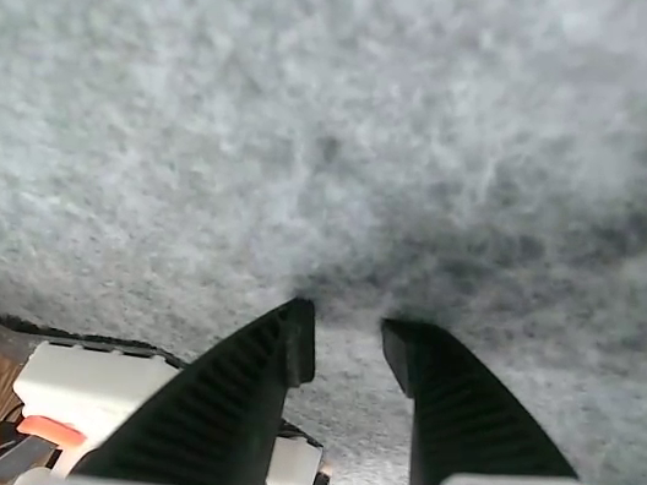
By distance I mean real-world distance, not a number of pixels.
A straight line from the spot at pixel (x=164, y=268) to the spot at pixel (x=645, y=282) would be 0.09 m long.
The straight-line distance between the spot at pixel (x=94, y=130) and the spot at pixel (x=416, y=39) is 0.06 m.
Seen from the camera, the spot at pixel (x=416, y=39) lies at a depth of 0.06 m.
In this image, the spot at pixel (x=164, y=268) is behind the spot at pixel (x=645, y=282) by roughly 0.05 m.
